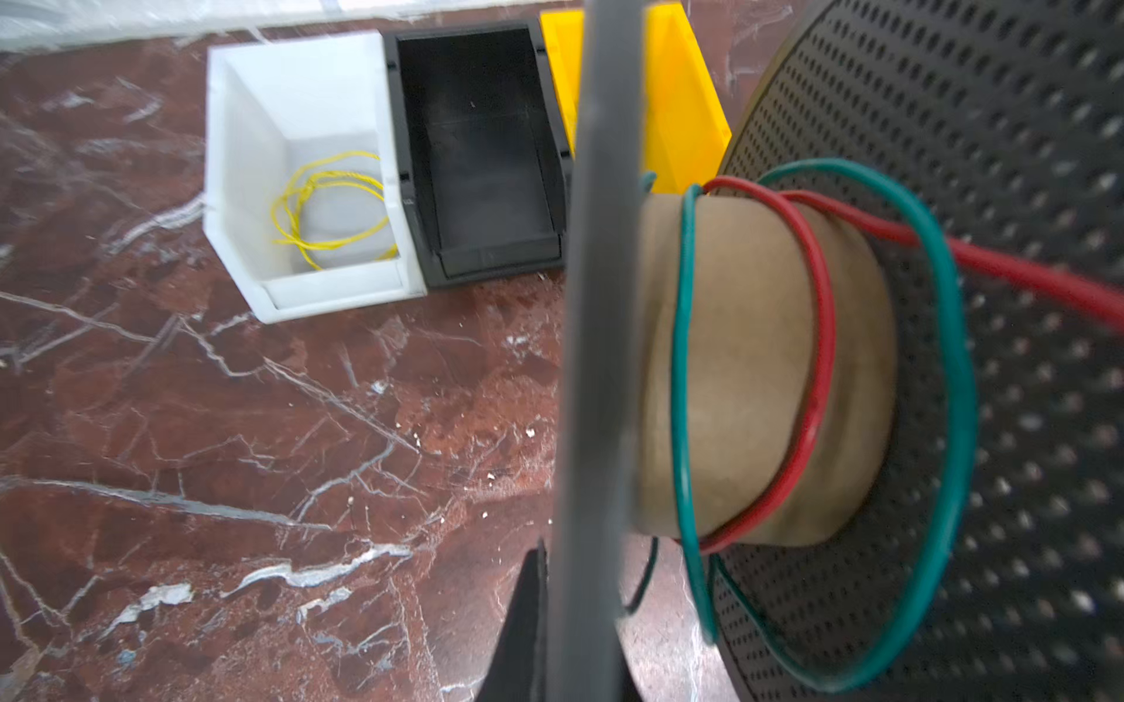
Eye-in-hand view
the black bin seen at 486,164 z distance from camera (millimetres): 363
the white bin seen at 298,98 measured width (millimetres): 123
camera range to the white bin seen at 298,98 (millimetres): 321
